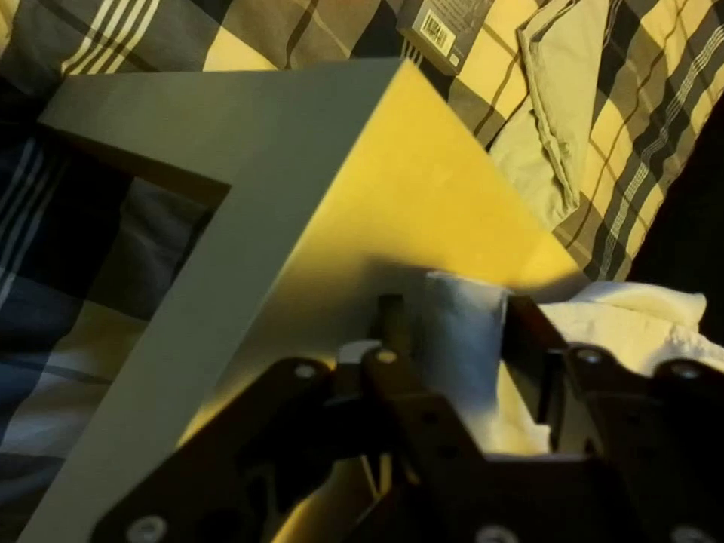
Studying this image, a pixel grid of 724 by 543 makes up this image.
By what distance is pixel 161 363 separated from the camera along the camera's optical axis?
0.523ft

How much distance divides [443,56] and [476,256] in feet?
1.900

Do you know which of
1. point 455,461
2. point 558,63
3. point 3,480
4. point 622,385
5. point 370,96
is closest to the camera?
point 455,461

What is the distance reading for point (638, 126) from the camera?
41.03 inches

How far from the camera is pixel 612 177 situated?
3.411ft

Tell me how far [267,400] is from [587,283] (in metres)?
0.188

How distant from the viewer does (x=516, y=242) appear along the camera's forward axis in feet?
0.671

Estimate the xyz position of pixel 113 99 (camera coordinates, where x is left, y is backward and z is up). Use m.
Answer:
(0.149, -0.331, 0.104)

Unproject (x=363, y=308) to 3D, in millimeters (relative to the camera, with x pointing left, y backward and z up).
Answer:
(0, -165, -11)

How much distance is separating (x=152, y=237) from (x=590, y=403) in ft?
1.649

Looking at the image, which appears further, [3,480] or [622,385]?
[3,480]

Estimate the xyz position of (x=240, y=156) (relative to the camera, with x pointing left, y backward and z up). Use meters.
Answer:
(0.041, -0.187, 0.039)

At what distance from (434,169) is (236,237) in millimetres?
63

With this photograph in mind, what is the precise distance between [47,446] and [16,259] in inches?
6.61

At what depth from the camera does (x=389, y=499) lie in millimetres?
87

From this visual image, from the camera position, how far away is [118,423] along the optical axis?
159 millimetres

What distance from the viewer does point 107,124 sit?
31.5cm

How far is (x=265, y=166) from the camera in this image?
0.173 metres

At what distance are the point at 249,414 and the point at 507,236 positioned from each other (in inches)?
5.04

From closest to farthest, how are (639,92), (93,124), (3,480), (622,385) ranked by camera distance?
(622,385) → (93,124) → (3,480) → (639,92)

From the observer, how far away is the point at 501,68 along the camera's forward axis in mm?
778

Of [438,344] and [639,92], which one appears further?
[639,92]

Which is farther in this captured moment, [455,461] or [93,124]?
[93,124]
